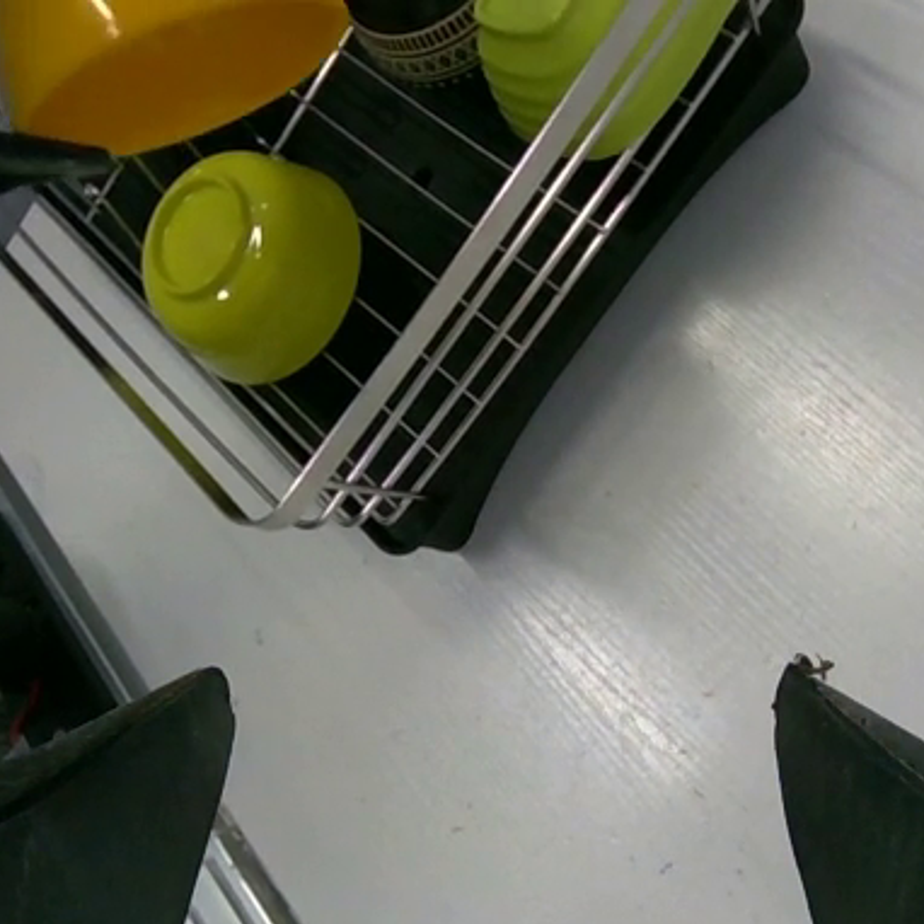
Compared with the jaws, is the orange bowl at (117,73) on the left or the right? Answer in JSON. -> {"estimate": "left"}
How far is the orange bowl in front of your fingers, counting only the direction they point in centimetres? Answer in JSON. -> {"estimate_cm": 19.6}
